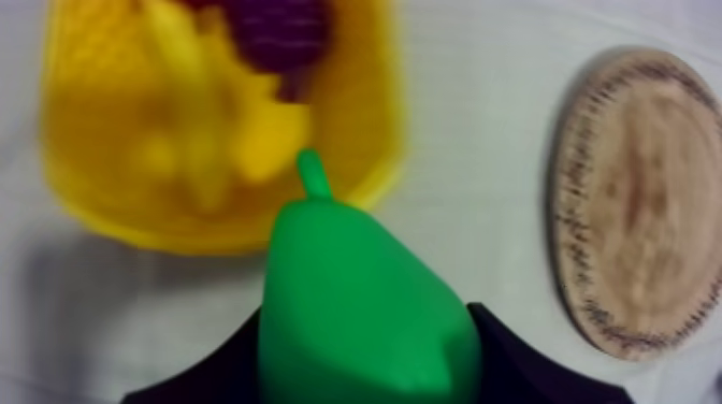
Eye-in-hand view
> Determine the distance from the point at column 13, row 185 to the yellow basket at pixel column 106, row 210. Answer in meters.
0.19 meters
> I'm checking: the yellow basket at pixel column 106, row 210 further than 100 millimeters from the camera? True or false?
true
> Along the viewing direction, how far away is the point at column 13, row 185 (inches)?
11 inches
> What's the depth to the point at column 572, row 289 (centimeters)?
31 centimeters
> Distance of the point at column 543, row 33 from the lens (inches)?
12 inches
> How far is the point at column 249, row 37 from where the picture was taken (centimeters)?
26 centimeters
